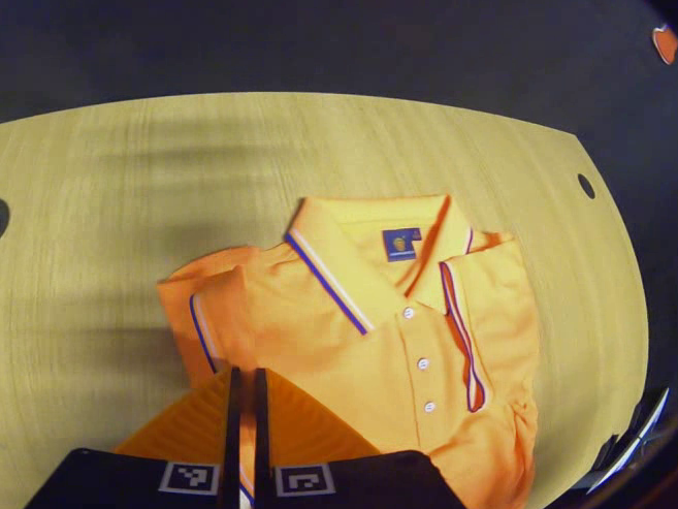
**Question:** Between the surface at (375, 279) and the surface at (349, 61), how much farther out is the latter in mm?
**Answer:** 41 millimetres

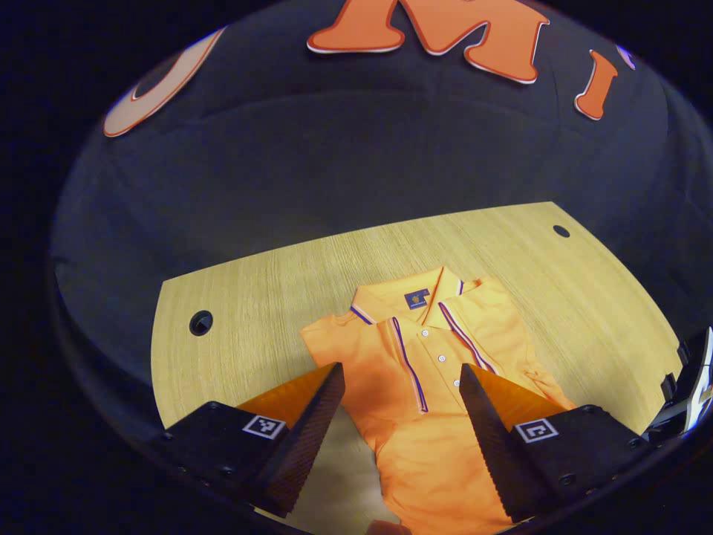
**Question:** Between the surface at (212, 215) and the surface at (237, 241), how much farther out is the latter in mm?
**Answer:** 57 millimetres

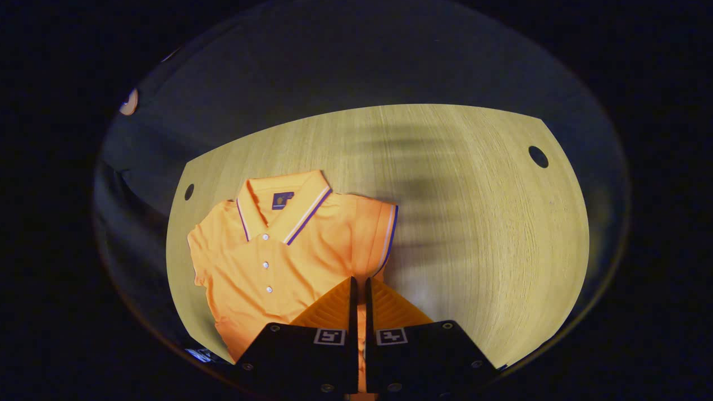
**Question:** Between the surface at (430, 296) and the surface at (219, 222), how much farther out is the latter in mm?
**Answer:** 94 millimetres

